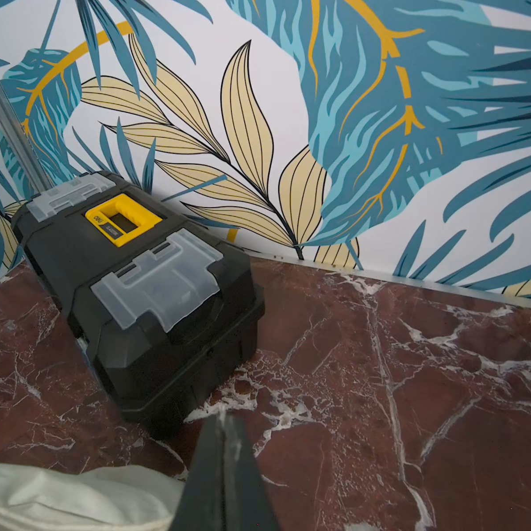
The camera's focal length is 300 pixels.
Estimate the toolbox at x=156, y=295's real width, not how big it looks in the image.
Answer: 0.201m.
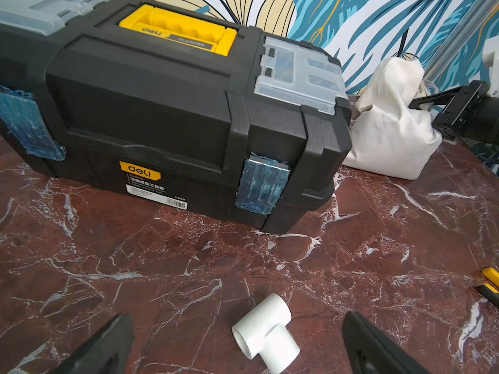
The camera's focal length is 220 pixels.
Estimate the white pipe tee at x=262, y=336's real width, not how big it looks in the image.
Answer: 0.059m.
